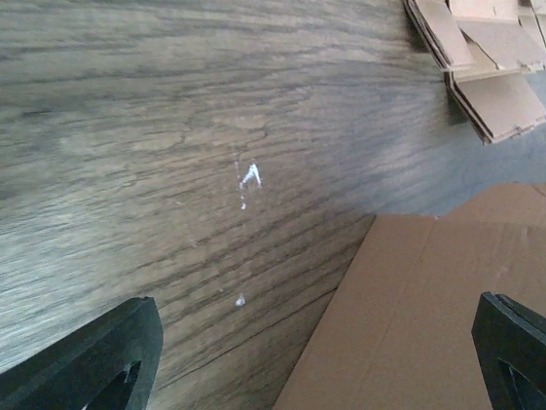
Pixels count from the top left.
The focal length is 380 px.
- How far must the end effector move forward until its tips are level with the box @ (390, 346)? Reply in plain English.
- Measured along the approach axis, the fingertips are short of the box @ (390, 346) by 62 mm.
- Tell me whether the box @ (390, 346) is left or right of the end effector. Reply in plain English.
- For alignment with the box @ (390, 346), the direction of travel is right.
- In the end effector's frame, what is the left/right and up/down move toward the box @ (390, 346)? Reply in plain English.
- To line the gripper up with the box @ (390, 346) in its own frame, it should move 36 mm to the right and 80 mm down.
